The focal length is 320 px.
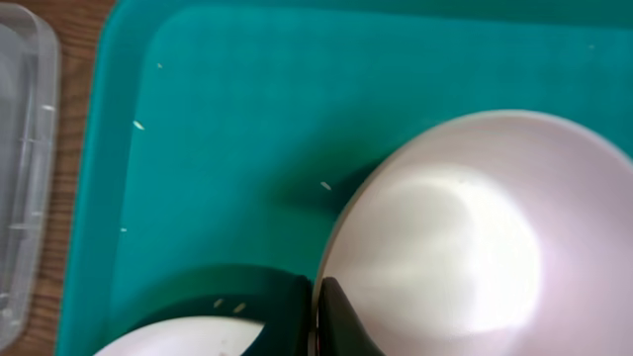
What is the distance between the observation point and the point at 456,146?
0.11 meters

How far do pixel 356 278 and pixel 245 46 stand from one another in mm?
124

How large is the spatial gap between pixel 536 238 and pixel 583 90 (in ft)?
0.25

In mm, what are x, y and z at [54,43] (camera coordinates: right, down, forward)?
(-145, -75, 178)

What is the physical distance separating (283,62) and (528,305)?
0.494 ft

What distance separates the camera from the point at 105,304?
16.6 centimetres

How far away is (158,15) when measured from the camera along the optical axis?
16.7 cm

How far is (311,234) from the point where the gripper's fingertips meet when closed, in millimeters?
61

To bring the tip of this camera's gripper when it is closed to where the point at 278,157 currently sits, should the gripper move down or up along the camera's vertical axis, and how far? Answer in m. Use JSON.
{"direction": "up", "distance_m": 0.044}

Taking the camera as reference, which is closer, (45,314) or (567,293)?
(567,293)

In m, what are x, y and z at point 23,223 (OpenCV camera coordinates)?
(-0.162, 0.026, 0.177)

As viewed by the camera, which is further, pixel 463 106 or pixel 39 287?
pixel 39 287

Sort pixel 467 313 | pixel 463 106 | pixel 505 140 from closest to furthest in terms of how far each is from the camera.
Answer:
pixel 505 140, pixel 467 313, pixel 463 106

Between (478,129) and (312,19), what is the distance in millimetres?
99

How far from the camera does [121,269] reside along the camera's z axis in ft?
0.55

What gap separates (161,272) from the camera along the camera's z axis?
16.4cm

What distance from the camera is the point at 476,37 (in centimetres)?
14.9

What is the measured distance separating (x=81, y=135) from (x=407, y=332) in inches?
7.60

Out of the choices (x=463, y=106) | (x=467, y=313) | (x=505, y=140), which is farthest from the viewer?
(x=463, y=106)

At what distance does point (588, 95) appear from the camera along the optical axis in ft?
0.46

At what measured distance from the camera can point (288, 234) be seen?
156 millimetres

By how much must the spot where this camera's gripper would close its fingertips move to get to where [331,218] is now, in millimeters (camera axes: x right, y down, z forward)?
(9, -15, 59)

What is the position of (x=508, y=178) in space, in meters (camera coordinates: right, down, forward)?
(0.070, 0.001, 0.115)

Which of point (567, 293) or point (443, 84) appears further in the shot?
point (443, 84)

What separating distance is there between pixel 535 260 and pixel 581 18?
110mm

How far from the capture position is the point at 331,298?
77mm

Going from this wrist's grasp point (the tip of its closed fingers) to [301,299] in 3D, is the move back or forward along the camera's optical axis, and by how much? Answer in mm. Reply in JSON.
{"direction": "back", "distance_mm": 17}
